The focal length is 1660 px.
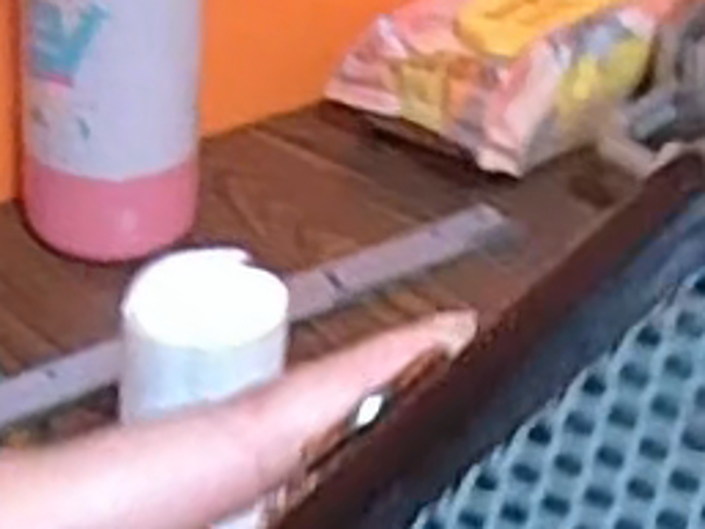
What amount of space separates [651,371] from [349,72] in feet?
1.928

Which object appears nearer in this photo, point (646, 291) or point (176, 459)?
point (646, 291)

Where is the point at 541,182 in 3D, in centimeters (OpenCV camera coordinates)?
(8.2, -3.6, 74.3)

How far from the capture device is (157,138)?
2.077 ft

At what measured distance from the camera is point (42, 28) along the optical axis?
599mm

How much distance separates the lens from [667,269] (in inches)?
6.35

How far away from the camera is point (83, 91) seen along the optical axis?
610mm

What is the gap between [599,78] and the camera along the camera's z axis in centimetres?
72.8

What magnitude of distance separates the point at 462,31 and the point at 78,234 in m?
0.215

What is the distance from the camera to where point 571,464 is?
162mm

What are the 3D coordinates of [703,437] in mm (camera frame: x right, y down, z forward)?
(32, 16, 161)

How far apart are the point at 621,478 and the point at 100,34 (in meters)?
0.463

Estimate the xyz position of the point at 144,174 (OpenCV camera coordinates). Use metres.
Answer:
(-0.081, -0.035, 0.640)

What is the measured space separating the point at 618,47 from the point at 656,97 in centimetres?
2.7

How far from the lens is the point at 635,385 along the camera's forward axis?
161mm

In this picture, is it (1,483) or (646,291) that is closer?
(646,291)

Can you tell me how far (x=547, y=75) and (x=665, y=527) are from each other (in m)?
0.556

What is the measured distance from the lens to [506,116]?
0.700m

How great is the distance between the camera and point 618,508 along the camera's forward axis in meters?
0.162

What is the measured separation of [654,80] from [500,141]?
0.078 m
